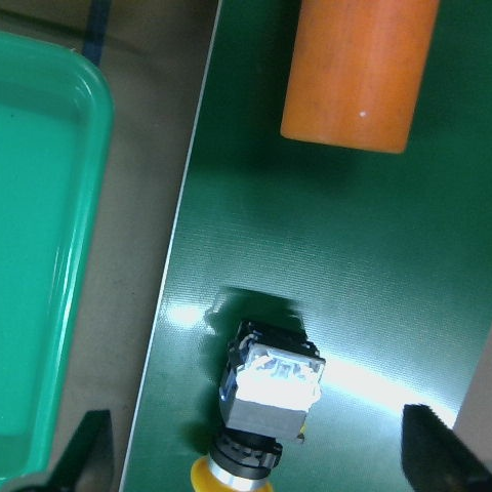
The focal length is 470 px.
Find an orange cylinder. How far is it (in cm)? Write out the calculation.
Location: (361, 50)
Edges: (293, 57), (421, 78)
Apparent span = √((421 - 293)² + (78 - 57)²) = 130 px
Actual span ≈ 4.2 cm
Distance from the camera = focal length · actual span / apparent span = 470 · 4.2 / 130 = 15.2 cm
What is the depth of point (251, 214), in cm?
20.0
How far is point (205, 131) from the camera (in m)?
0.191
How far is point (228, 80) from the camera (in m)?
0.187
